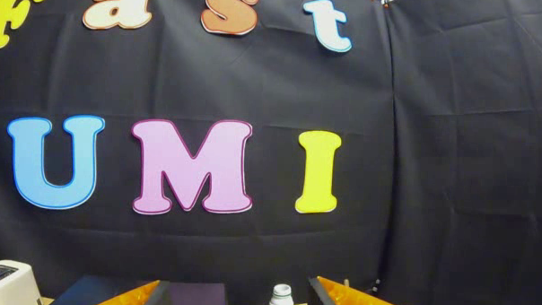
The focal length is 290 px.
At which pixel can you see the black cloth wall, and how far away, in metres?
(467, 140), 0.918 metres

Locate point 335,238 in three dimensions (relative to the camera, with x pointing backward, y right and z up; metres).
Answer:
(-1.028, 0.242, -0.359)

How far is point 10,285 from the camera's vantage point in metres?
0.413

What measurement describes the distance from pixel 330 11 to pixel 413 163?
0.847m

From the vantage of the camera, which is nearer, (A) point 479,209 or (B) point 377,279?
(A) point 479,209

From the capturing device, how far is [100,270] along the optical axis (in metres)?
0.742

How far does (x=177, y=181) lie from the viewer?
0.865 meters

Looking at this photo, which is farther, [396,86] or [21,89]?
[396,86]

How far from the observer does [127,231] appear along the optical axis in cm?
79.3

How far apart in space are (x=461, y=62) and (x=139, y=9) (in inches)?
50.06

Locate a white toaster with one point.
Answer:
(1, 293)

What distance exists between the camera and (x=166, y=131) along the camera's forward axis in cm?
87.4

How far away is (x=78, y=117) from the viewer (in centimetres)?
78.4

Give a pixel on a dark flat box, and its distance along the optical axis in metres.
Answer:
(82, 295), 0.446 metres

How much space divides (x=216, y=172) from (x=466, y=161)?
0.893 metres

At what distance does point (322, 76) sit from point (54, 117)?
0.984 m

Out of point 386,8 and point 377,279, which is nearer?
point 377,279

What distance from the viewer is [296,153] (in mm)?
1014

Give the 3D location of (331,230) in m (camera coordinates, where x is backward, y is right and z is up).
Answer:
(-1.025, 0.226, -0.325)

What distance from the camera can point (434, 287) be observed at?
0.904 metres
